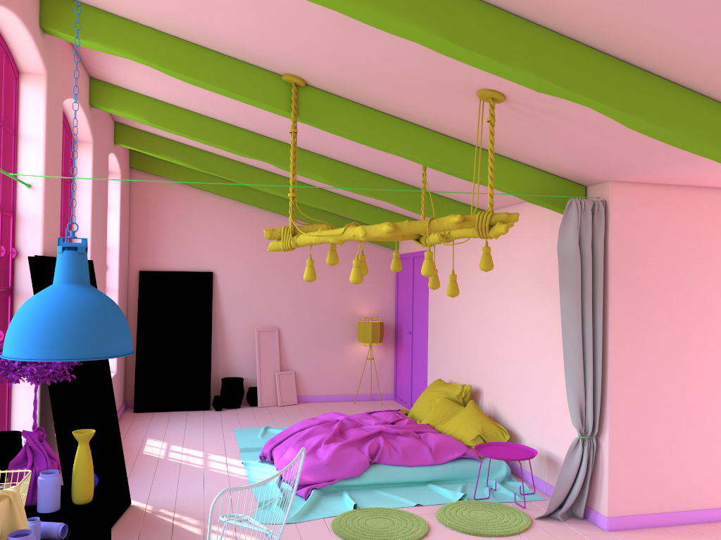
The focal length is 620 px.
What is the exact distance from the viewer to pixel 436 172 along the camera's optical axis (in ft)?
21.2

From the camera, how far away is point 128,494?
5583mm

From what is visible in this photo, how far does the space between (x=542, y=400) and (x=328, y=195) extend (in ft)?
13.9

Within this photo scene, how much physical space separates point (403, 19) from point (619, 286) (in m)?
3.25

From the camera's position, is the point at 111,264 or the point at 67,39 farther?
the point at 111,264

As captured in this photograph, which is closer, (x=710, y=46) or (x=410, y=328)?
(x=710, y=46)

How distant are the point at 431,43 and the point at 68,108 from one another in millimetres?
4405

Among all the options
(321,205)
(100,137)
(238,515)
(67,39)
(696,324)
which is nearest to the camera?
(238,515)

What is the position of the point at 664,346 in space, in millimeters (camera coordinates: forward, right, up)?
(5358, 2607, -594)

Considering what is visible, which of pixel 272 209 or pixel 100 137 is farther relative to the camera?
pixel 272 209

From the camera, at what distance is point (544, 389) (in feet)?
20.3

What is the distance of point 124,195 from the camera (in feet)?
30.7

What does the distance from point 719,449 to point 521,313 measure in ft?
7.17

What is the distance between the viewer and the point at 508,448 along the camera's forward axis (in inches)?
243

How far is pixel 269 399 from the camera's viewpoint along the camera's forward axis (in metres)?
10.3

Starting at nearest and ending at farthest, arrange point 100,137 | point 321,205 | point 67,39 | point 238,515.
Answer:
point 238,515, point 67,39, point 100,137, point 321,205

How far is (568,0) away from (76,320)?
2627 millimetres

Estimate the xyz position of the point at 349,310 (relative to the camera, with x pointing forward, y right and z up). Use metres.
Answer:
(10.87, -0.19, -0.58)

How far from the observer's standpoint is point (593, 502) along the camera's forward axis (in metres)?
5.40

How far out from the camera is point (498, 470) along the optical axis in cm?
653

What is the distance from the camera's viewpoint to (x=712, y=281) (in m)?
5.48

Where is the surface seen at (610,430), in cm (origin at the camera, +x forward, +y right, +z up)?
(522, 209, -129)

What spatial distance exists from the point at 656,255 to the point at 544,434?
6.78 ft
